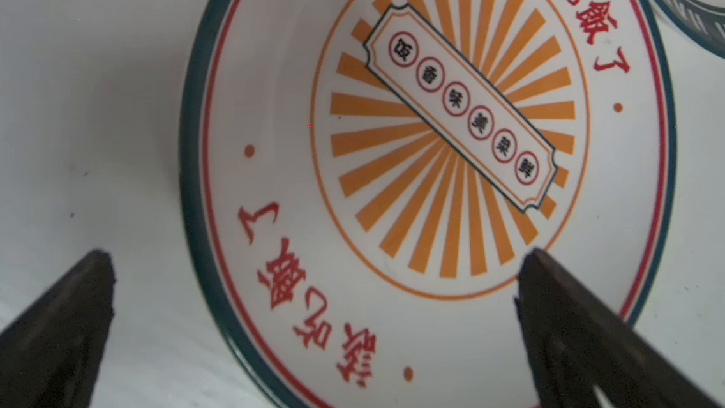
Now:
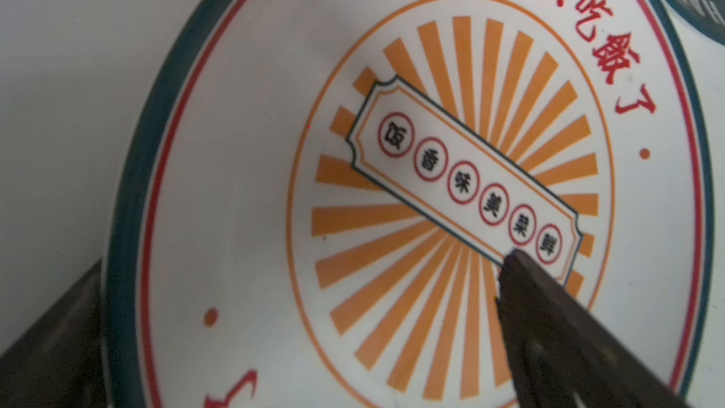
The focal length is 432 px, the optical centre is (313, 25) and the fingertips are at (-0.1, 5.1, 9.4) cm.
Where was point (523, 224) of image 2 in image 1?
[505, 145]
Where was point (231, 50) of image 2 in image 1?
out of view
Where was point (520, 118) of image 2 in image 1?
[509, 58]
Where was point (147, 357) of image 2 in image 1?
[204, 158]
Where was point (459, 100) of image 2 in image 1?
[457, 33]
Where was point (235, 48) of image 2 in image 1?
out of view
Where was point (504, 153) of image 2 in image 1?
[493, 83]
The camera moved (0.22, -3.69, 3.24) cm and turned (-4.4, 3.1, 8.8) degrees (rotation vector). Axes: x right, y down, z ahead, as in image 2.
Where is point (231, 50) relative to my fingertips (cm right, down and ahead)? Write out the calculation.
Match in image 1: out of view, so can't triangulate
Depth by eye ≈ 10.0 cm
Right of the camera = (x − centre x) × depth ÷ focal length = (231 − 313) × 10.0 ÷ 432 = -1.9 cm
Down from the camera = (y − centre y) × depth ÷ focal length = (50 − 25) × 10.0 ÷ 432 = 0.6 cm
From the fingertips = (right, down, depth) − fingertips = (-1.9, 0.6, 10.0) − (-0.1, 5.1, 9.4) = (-1.8, -4.5, 0.6) cm
Between the fingers? no
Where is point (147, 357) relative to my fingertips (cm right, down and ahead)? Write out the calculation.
Match in image 1: (204, 158)
Lens distortion: small
With the camera's turn undone = (204, 158) rotated by (4.4, -3.1, -8.8) degrees = (201, 141)
Disparity in y = 141 − 357 = -216 px
Pixels from centre = 141 − 25 = 116 px
Depth = (focal length × move down − pixels from centre × move ahead) ÷ disparity = (432 × (-3.69) − 116 × 3.24) ÷ (-216) = (-1594.08 − 375.84) ÷ (-216) = -1969.92 ÷ (-216) = 9.1 cm
Right of the camera ≈ -3.5 cm
Down from the camera ≈ 6.6 cm
From the fingertips = (right, down, depth) − fingertips = (-3.5, 6.6, 9.1) − (-0.1, 5.1, 9.4) = (-3.4, 1.5, -0.3) cm
Between the fingers? maybe
